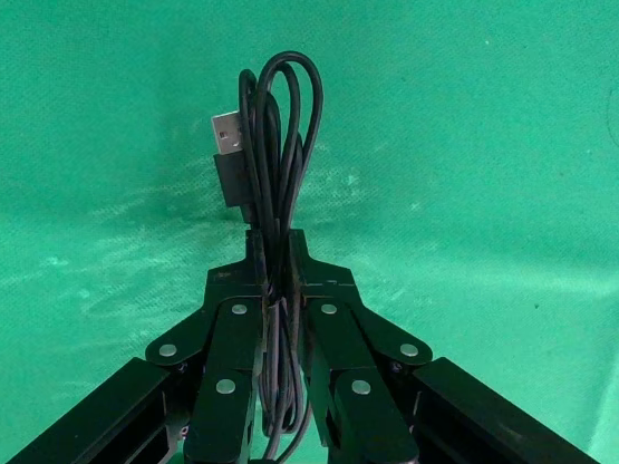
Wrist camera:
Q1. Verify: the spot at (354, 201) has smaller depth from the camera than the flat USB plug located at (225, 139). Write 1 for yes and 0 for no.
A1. 0

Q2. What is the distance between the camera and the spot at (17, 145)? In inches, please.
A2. 6.4 in.

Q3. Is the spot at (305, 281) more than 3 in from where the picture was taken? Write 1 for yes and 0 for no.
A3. 1

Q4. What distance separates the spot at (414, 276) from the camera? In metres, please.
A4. 0.213 m.

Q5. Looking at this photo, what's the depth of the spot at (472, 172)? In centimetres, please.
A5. 21.0 cm.

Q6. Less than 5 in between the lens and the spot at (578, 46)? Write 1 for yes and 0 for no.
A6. 0

